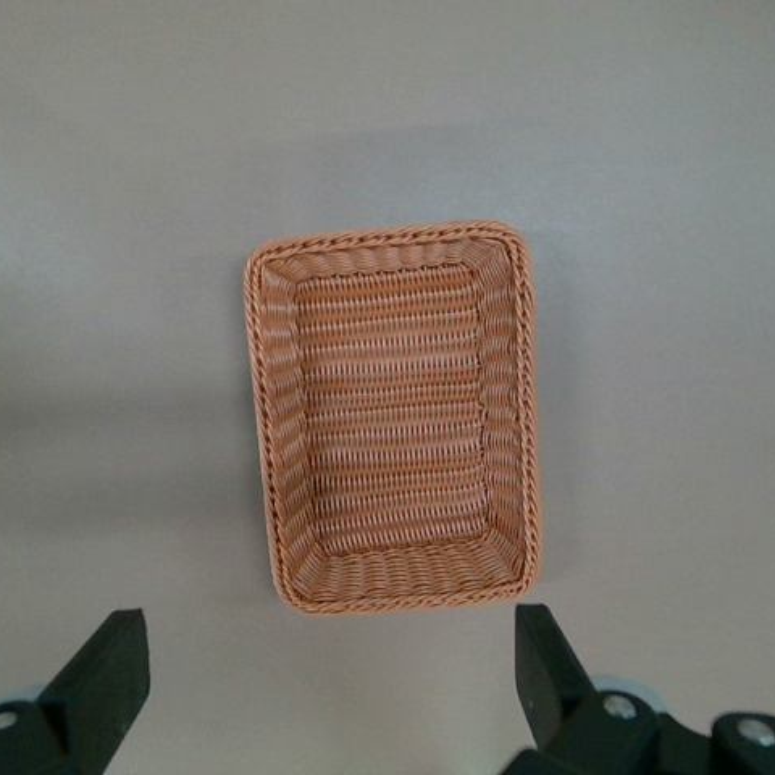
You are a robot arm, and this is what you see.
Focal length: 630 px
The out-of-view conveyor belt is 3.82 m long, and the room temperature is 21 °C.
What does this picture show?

An empty brown woven basket sits on a plain grey surface, with two dark gripper fingers at the bottom of the view.

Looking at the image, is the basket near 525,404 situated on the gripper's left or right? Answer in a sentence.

Horizontally, the basket near 525,404 is offset from the gripper to the right.

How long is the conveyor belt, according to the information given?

The conveyor belt is 3.82 m long.

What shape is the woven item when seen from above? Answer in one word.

Rectangular

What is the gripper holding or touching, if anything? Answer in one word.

Nothing

